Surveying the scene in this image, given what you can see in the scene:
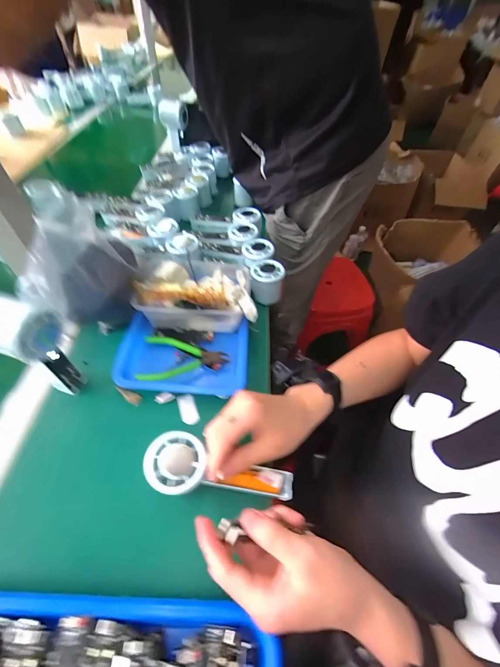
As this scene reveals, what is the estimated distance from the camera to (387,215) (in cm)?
185.3

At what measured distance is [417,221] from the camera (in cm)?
142.1

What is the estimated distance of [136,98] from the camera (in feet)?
3.680

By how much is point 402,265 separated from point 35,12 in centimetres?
163.8

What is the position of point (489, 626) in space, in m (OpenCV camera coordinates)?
(0.208, 0.254, 0.241)

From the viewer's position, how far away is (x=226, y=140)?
55.4 cm

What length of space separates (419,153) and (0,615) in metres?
2.935

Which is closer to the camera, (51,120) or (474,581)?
(474,581)

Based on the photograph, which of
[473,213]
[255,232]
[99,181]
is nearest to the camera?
[255,232]

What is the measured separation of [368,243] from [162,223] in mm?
1618

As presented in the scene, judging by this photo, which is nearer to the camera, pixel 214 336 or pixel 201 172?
pixel 214 336

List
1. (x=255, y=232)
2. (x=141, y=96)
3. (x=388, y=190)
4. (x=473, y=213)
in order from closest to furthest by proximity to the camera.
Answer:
(x=255, y=232), (x=141, y=96), (x=388, y=190), (x=473, y=213)

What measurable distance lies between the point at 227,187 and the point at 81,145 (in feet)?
2.895

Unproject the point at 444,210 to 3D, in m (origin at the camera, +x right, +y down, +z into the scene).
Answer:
(1.367, -0.862, 1.943)

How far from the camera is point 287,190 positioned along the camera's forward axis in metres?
0.544

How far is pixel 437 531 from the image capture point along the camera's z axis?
28.3cm

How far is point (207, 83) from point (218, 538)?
0.687 m

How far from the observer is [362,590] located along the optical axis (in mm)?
210

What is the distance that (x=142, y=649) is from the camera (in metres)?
0.218

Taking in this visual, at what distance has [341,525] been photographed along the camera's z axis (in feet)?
1.279

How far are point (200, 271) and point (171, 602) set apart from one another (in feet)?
1.309

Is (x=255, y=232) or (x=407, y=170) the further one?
(x=407, y=170)

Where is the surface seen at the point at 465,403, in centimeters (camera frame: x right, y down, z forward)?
(20.6, 6.7, 26.5)
